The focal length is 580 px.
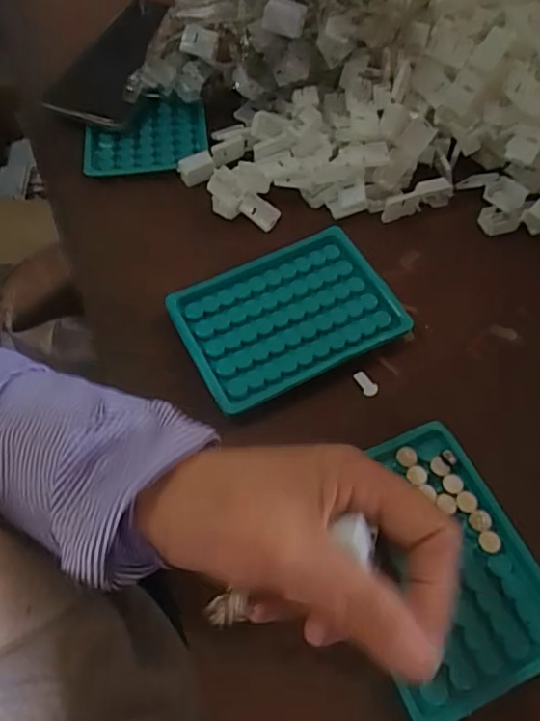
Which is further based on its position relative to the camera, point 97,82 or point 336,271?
point 97,82

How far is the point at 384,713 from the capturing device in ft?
0.88

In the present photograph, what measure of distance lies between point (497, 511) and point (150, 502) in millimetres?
193

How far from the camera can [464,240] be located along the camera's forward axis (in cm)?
42.4

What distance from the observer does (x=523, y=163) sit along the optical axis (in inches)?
16.71

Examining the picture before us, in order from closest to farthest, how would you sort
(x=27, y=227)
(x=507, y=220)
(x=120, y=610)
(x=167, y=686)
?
(x=167, y=686), (x=120, y=610), (x=507, y=220), (x=27, y=227)

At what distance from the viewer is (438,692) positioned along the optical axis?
0.896 ft

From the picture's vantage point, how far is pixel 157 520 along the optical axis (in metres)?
0.23

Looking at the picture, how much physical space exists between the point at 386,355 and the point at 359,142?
172 mm

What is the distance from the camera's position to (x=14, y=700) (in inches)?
10.41

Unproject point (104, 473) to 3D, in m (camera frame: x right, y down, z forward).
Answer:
(-0.067, 0.046, 0.231)

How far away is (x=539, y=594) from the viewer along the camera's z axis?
29.2cm

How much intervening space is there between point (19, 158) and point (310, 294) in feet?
4.87

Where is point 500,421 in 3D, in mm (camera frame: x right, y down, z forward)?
(142, 37, 354)

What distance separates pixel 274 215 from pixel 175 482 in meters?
0.26

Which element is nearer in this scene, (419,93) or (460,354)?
(460,354)

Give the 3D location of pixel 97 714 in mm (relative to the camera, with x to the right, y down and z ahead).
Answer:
(-88, 182, 292)

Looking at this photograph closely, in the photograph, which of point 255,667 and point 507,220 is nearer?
point 255,667

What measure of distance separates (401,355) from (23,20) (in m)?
0.77

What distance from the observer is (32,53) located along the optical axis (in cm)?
83.8

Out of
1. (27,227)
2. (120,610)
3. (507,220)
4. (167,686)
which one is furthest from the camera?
(27,227)

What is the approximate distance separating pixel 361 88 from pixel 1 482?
1.267ft

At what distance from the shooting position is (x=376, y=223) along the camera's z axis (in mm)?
435
